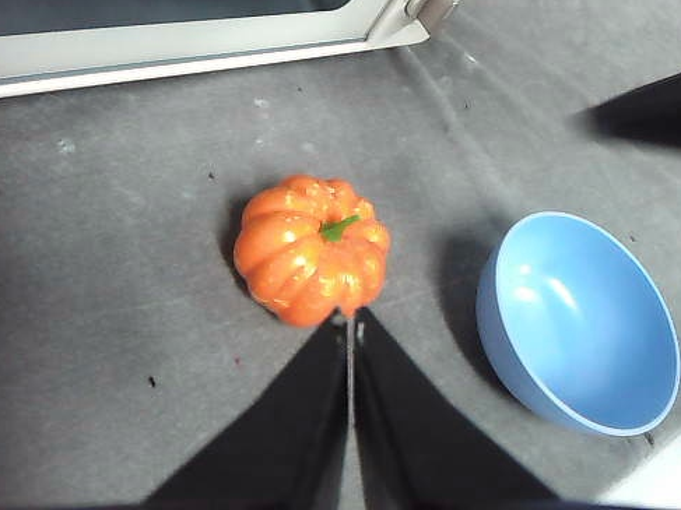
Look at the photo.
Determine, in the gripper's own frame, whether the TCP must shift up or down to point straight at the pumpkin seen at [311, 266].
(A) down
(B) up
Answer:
A
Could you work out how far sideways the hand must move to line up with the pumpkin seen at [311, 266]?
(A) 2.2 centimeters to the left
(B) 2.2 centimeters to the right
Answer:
A
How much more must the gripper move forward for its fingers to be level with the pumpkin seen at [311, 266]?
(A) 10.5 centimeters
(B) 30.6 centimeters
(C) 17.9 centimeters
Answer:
C
